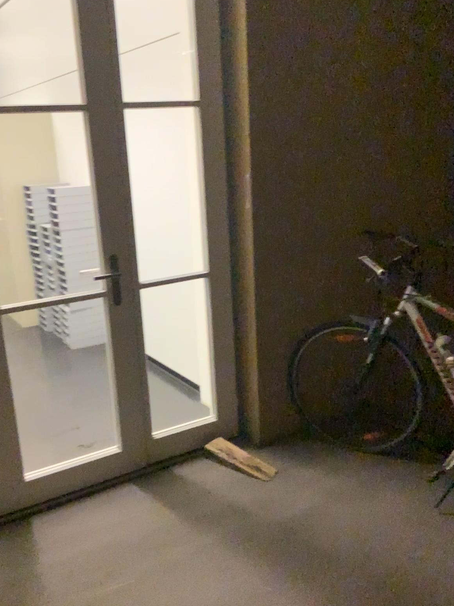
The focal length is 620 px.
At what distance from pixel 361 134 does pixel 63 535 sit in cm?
235

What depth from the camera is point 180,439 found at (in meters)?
3.13

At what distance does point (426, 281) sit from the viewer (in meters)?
3.55

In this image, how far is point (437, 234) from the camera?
142 inches

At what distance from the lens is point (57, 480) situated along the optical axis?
9.11ft

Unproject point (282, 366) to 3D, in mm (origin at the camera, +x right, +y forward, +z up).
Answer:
(285, 3208, -323)

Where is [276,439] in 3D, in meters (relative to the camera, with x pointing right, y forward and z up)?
(0.26, 3.23, -0.70)

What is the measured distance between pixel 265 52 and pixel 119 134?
2.49 ft

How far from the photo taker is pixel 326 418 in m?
3.35

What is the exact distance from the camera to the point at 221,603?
83.8 inches

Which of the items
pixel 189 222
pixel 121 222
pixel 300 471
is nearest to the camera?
pixel 121 222

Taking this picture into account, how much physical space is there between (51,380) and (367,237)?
7.42ft

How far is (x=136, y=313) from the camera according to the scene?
2.86 meters

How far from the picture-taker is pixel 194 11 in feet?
9.33

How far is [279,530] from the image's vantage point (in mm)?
2510

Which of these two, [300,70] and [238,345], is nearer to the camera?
[300,70]

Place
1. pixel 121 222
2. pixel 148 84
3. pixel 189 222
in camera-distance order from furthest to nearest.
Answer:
pixel 148 84, pixel 189 222, pixel 121 222

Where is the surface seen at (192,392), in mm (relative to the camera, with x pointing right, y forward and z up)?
(-203, 3619, -519)

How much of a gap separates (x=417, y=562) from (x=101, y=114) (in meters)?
2.13

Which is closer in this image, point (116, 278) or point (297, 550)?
point (297, 550)

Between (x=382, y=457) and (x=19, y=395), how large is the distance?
2.08 metres

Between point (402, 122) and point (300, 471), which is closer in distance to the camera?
point (300, 471)

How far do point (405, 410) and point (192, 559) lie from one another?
162 cm
